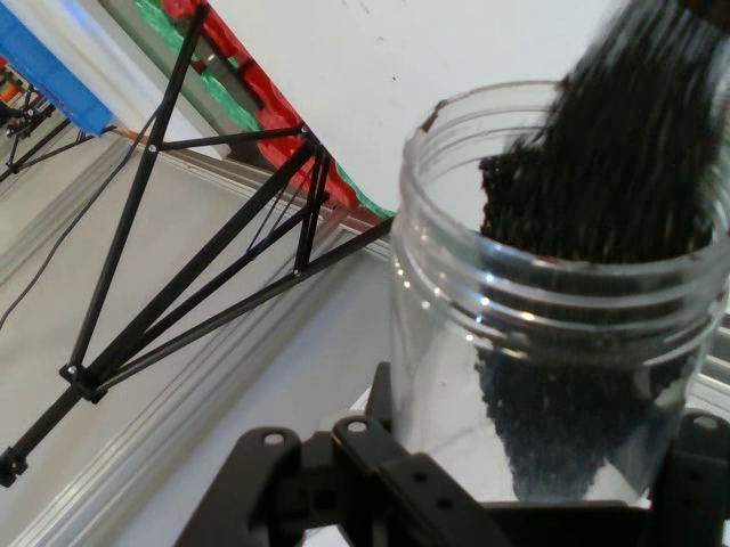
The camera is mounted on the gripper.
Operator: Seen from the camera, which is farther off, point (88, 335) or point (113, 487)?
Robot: Point (113, 487).
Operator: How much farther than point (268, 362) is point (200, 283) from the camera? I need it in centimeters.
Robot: About 31.5 centimeters.
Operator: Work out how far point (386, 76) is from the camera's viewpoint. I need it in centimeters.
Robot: About 54.7 centimeters.
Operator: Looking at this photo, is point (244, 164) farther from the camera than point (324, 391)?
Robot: Yes.
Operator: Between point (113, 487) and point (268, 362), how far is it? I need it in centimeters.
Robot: About 30.5 centimeters.
